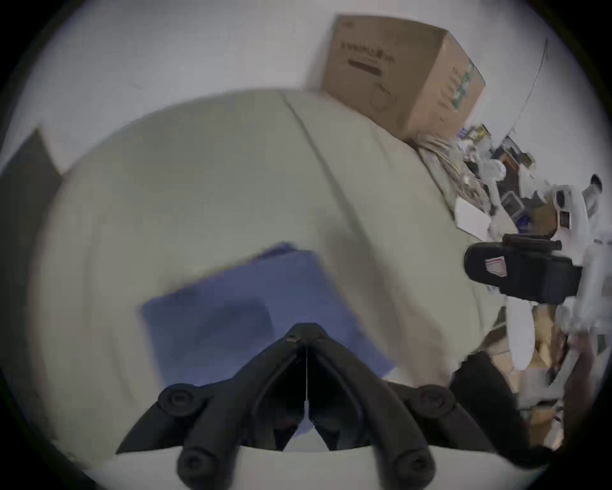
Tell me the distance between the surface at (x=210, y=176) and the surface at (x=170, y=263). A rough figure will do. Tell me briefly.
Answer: Straight line: 0.17 m.
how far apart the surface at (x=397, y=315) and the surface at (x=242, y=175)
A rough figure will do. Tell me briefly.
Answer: Estimated: 0.33 m.
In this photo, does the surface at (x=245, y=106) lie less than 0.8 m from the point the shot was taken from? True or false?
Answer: true
